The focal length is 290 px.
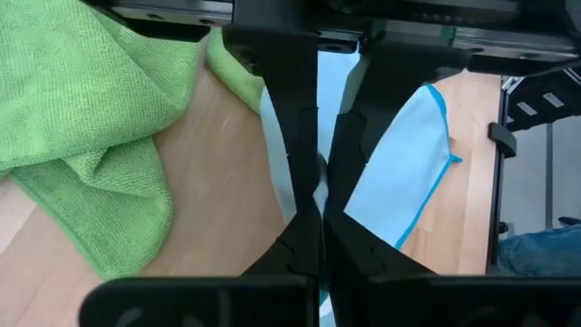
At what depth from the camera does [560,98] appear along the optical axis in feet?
1.77

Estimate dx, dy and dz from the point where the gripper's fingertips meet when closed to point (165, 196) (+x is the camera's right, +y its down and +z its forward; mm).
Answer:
(-97, 2, 91)

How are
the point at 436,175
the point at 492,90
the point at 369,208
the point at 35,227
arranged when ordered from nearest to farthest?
the point at 35,227 < the point at 369,208 < the point at 436,175 < the point at 492,90

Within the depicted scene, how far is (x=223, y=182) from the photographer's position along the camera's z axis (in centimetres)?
23.8

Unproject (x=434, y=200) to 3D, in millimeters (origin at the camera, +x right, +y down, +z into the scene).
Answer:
(160, 38, 330)

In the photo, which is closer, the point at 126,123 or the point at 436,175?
the point at 126,123

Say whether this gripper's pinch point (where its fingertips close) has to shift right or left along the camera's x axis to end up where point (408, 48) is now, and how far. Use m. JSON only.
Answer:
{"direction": "right", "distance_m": 0.024}

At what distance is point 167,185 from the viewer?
205mm

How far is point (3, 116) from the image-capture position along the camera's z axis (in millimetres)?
167

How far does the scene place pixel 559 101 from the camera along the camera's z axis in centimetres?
54.4

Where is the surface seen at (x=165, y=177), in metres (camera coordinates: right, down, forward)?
(-0.096, 0.008, 0.221)

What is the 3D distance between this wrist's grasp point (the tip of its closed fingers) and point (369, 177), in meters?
0.19

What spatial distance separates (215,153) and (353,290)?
0.19 m

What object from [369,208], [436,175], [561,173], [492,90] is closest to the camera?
[369,208]

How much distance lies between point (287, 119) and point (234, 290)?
0.07 meters

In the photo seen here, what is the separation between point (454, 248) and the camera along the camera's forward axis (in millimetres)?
326

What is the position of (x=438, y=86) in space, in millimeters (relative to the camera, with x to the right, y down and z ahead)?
(190, -104, 382)

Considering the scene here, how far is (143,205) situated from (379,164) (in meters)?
0.21

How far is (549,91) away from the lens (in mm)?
535

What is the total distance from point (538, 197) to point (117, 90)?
249.2cm

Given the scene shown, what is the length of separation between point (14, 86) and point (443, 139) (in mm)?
370

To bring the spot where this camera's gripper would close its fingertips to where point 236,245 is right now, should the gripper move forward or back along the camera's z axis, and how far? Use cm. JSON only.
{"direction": "forward", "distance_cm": 12.0}

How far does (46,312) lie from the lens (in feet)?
0.57

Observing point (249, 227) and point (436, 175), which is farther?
point (436, 175)

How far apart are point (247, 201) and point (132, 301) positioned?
0.21 meters

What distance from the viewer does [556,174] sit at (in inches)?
81.90

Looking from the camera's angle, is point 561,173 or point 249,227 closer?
point 249,227
